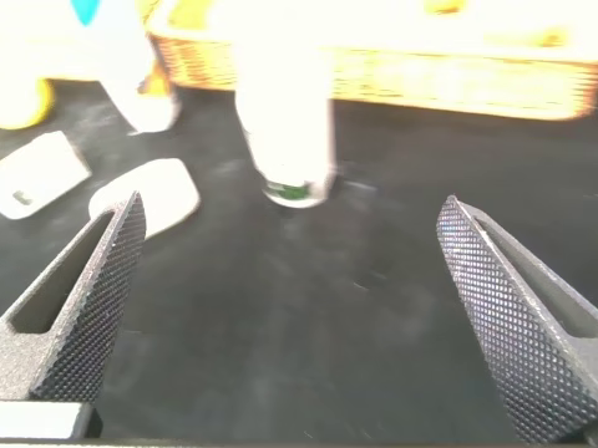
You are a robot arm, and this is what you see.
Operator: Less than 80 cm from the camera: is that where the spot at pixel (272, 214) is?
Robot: yes
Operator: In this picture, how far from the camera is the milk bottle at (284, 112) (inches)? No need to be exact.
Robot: 10 in
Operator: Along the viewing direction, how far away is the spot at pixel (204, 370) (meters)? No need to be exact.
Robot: 0.29 m
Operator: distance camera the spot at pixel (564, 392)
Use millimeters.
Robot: 81 mm
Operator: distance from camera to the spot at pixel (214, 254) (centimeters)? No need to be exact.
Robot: 34 cm
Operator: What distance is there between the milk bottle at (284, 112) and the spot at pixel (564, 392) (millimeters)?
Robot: 215 mm
